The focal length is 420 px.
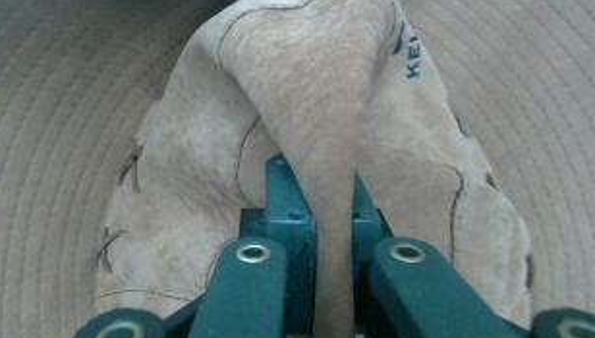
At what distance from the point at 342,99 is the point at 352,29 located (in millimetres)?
18

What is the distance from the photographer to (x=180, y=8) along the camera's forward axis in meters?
0.178

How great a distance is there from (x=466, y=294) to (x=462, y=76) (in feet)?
0.553

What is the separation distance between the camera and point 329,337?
8.5 cm

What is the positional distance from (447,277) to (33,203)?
0.571ft

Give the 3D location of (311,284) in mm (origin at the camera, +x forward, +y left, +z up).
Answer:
(85, -3, -23)

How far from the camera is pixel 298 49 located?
0.100 m

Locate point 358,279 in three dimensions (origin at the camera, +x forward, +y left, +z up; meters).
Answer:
(0.086, -0.012, -0.022)

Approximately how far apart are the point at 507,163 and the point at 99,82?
0.648 ft

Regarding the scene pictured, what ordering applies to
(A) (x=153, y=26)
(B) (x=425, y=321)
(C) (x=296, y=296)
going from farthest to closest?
(A) (x=153, y=26) → (C) (x=296, y=296) → (B) (x=425, y=321)

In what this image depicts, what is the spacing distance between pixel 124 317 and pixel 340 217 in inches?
1.80

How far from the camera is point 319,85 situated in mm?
94

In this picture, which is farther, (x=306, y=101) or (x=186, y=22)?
(x=186, y=22)

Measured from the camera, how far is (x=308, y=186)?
0.297ft

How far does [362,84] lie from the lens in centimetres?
9.4

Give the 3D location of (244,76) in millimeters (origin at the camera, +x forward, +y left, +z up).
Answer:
(105, 14, 24)

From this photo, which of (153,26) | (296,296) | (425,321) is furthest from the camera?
(153,26)

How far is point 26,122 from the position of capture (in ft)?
0.553

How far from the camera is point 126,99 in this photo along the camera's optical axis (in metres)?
0.193

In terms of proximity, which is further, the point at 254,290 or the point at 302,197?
the point at 302,197

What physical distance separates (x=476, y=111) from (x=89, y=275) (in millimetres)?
201

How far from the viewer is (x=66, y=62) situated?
171 mm

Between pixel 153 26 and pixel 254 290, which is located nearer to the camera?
pixel 254 290
